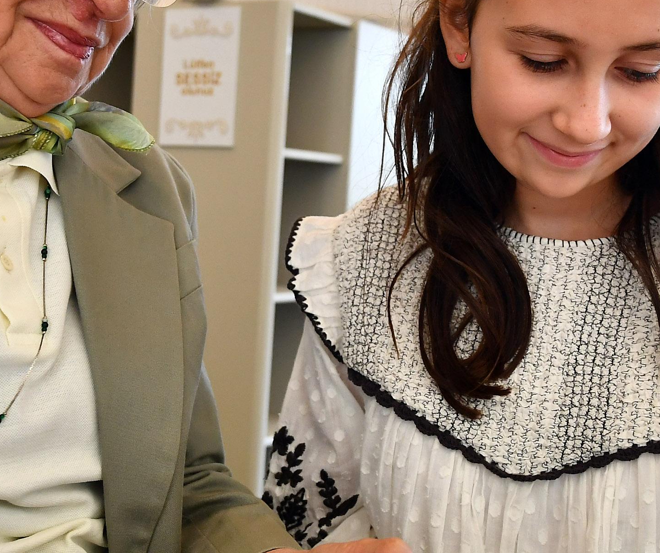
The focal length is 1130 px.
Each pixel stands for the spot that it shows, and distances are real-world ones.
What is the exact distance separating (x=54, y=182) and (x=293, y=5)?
2379mm

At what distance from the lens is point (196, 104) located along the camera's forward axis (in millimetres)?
3664

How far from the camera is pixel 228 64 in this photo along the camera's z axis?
141 inches

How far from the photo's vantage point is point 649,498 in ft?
3.90

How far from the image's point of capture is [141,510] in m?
1.17

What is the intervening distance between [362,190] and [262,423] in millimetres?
882

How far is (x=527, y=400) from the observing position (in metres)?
1.25

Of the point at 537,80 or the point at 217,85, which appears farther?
the point at 217,85

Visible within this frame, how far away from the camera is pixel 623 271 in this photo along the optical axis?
4.23 ft

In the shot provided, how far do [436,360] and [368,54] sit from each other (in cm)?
269

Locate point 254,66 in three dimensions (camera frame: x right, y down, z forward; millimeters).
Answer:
(-239, -662, 3564)

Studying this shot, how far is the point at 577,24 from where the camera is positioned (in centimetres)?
107

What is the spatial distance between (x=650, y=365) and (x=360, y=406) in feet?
1.09

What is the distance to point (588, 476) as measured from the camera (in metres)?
1.21

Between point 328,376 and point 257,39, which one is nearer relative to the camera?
point 328,376

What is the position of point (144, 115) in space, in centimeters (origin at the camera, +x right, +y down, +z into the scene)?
(-62, -54, 377)

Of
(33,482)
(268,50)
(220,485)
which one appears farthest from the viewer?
(268,50)

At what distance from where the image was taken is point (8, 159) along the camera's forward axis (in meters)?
1.18

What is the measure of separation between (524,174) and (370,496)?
0.41m

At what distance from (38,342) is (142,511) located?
0.21 m

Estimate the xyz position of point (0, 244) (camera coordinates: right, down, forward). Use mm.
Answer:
(-341, -34, 1147)

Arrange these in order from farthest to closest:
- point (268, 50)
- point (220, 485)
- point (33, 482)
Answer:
point (268, 50), point (220, 485), point (33, 482)

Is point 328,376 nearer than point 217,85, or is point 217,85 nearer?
point 328,376
